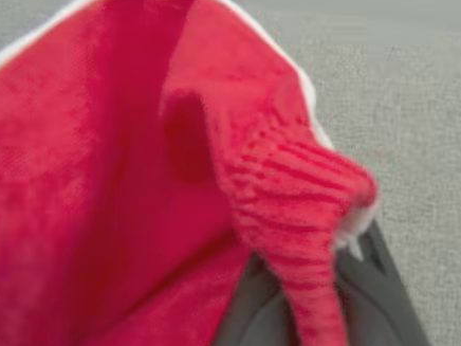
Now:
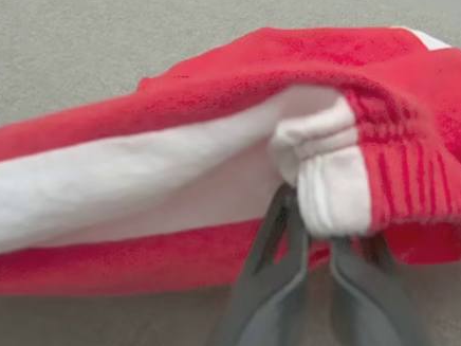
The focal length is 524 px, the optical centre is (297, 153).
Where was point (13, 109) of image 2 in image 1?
out of view
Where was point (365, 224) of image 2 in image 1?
moved
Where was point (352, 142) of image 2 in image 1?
moved
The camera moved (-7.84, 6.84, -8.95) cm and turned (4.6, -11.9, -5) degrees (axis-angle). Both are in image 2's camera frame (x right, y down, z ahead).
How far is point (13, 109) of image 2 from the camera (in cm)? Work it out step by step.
In image 1: out of view, so can't triangulate
Estimated depth ≈ 29.5 cm
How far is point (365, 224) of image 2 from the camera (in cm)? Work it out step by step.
In image 1: it moved, so can't triangulate
Estimated depth ≈ 8.7 cm
